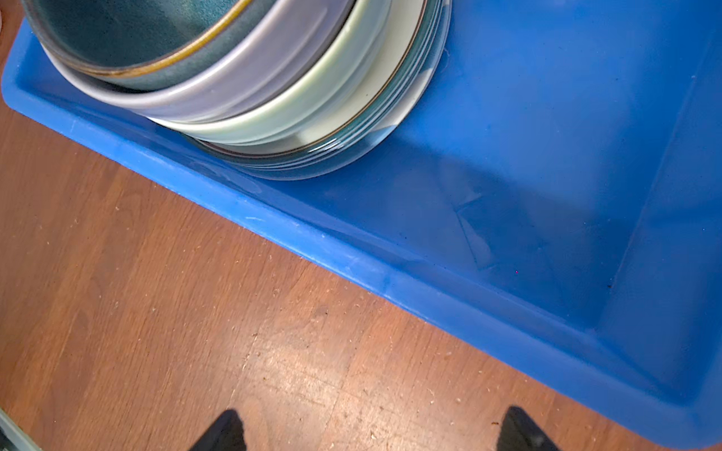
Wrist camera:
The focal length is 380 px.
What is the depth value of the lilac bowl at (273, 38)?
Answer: Estimated at 126 millimeters.
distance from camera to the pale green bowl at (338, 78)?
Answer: Roughly 165 millimeters.
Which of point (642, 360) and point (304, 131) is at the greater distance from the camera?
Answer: It would be point (304, 131).
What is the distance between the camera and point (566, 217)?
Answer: About 204 millimeters.
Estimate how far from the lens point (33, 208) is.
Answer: I'd estimate 352 millimeters.
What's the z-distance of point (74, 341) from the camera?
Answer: It's 320 millimeters away.
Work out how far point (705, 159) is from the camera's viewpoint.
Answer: 153 millimeters, roughly.
